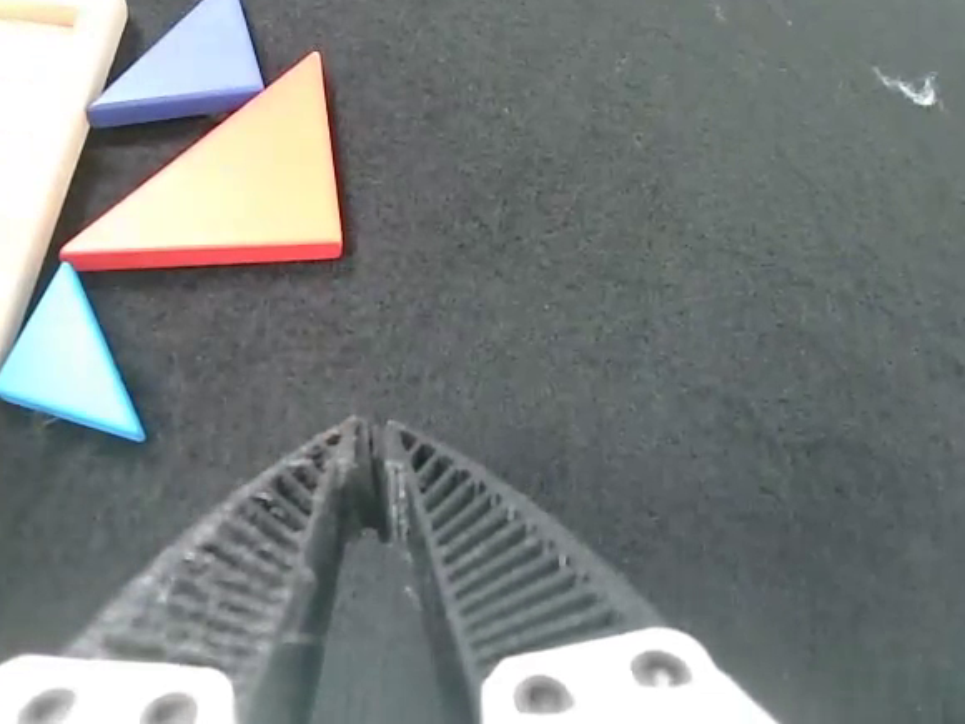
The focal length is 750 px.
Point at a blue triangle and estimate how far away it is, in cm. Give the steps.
Location: (202, 70)
Edges: (154, 43), (218, 112)
Apparent span = √((218 - 154)² + (112 - 43)²) = 94 px
Real span ≈ 2.5 cm
Distance = focal length × real span / apparent span = 750 × 2.5 / 94 = 19.9 cm
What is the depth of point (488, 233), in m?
0.206
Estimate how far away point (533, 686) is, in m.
0.073
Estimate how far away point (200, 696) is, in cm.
7.0
